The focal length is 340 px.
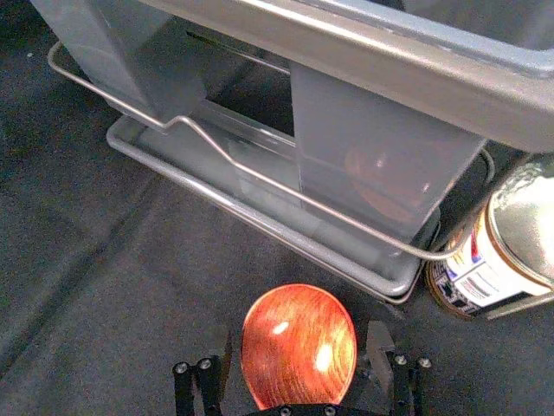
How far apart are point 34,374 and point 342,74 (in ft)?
0.794

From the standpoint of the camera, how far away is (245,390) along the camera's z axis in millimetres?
192

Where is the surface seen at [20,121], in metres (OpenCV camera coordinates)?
(-0.218, -0.074, 0.287)

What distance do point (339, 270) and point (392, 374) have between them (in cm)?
7.9

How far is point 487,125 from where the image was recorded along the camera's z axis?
0.230 ft

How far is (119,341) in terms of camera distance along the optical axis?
0.682 feet

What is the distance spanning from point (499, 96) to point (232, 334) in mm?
184

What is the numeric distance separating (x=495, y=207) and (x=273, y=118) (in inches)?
7.01

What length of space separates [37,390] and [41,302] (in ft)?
0.171

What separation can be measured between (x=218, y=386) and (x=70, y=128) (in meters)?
0.251

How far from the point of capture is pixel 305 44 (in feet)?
0.263

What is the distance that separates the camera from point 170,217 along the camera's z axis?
0.237m

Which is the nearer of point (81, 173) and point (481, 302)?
point (481, 302)

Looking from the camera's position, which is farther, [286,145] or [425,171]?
[286,145]

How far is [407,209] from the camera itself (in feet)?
0.420

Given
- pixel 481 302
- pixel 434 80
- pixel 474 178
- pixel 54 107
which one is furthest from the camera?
pixel 54 107

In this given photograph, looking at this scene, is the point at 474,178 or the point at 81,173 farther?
the point at 81,173

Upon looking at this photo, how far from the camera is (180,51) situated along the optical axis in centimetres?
18.7

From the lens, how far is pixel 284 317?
180 millimetres

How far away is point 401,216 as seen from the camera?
13.4 cm

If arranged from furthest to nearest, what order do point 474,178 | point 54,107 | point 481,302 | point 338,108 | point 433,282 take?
1. point 54,107
2. point 474,178
3. point 433,282
4. point 481,302
5. point 338,108

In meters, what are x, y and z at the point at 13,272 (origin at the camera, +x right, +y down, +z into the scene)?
(-0.181, 0.044, 0.233)

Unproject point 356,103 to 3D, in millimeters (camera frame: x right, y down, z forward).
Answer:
(23, -30, 98)
